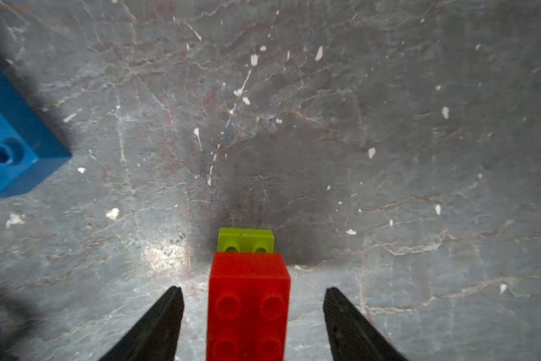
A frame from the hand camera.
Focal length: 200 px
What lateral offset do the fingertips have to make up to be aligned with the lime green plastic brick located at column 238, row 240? Left: 11 mm.
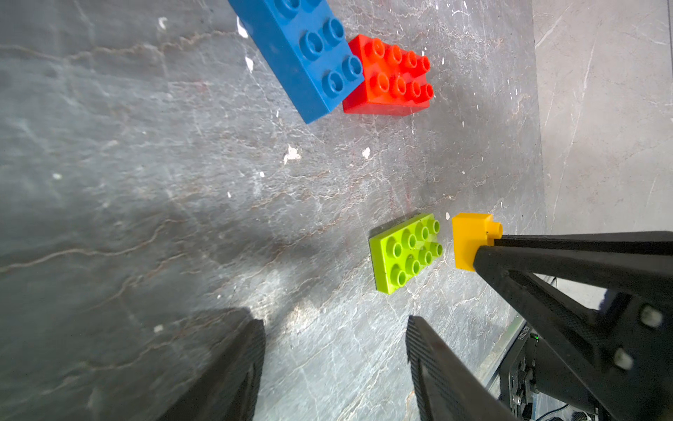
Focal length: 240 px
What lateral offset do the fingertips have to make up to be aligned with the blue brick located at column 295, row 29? Left: 16 mm.
